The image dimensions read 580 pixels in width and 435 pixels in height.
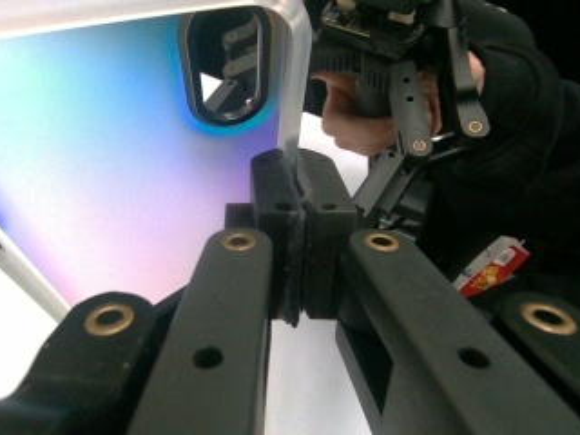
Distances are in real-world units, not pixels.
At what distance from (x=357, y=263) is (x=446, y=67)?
5.31 inches

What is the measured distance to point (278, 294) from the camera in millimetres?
93

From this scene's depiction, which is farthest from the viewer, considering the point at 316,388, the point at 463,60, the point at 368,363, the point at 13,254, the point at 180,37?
the point at 316,388

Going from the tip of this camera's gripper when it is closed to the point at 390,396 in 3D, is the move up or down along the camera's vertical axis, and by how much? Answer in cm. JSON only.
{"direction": "down", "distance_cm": 3.4}

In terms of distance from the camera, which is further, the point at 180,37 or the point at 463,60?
the point at 463,60

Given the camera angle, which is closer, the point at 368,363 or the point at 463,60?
the point at 368,363

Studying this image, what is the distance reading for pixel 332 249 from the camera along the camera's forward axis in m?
0.091

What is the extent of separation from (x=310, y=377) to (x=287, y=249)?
203 mm

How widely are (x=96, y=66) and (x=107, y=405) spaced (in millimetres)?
87

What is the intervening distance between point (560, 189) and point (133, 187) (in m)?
0.305

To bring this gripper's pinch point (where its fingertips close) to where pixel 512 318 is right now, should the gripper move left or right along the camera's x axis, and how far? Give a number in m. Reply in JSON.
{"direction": "right", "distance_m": 0.039}

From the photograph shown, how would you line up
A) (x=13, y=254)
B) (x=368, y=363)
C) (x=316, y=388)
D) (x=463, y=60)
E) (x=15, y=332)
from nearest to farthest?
(x=368, y=363)
(x=13, y=254)
(x=463, y=60)
(x=15, y=332)
(x=316, y=388)

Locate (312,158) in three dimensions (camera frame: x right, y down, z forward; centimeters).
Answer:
(0.6, -1.7, 11.6)

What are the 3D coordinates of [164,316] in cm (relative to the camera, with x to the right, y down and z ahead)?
(-2.2, 1.7, 6.6)

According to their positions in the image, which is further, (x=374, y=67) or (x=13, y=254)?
(x=374, y=67)

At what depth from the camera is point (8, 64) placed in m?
0.092

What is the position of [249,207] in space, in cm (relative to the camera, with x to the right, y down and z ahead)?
(-1.1, -0.3, 10.4)

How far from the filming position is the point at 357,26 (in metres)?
0.184

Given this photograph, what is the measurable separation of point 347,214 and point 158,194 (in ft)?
0.283

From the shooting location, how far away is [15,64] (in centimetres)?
9.3

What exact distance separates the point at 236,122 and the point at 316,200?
54 mm

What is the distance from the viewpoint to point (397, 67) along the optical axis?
177mm

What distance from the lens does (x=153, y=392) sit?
0.048 m

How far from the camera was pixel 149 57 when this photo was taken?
0.340ft

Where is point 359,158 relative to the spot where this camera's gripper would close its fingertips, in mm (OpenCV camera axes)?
(87, -67, 378)

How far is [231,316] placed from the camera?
61 mm

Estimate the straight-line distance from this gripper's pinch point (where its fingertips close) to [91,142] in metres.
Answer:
0.061
